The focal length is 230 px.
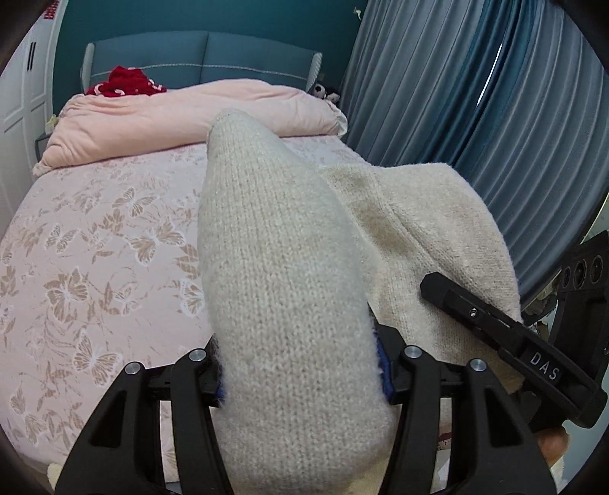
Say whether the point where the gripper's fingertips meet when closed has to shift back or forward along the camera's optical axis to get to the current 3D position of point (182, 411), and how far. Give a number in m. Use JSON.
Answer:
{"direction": "back", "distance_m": 0.082}

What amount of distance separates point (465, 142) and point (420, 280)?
58.45 inches

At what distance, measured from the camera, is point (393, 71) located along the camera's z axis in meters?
1.392

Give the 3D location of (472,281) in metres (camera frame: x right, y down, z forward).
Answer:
(0.109, 0.022, 0.122)

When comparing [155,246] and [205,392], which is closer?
[205,392]

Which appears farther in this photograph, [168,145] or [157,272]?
[168,145]

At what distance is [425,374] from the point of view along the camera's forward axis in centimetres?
6.0

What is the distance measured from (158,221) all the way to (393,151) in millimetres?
1702

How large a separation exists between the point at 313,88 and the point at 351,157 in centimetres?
109.2

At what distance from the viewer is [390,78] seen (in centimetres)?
144.3

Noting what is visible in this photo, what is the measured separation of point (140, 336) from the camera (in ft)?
1.077

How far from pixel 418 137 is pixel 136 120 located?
5.588 ft

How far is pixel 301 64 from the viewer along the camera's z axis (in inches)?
62.27

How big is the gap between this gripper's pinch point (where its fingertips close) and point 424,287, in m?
0.076

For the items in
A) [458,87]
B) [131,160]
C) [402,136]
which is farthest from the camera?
[402,136]

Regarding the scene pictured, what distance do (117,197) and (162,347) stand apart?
526 millimetres

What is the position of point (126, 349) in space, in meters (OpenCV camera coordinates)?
(-0.313, 0.181, 0.297)

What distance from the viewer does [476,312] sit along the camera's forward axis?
99 mm

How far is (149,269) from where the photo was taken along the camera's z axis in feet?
1.437

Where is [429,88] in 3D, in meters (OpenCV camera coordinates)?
(0.884, -1.124, 1.195)

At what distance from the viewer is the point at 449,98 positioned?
1078mm

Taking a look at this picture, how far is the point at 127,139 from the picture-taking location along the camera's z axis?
680 millimetres

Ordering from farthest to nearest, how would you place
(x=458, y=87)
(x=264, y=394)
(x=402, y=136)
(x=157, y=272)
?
(x=402, y=136) → (x=458, y=87) → (x=157, y=272) → (x=264, y=394)

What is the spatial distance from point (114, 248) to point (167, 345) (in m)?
0.301

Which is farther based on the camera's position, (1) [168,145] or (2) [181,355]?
(1) [168,145]

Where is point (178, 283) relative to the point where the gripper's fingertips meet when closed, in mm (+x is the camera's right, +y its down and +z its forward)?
(-264, 40, 308)

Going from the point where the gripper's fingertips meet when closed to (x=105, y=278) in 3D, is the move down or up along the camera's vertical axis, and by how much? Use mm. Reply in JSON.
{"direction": "down", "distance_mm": 34}
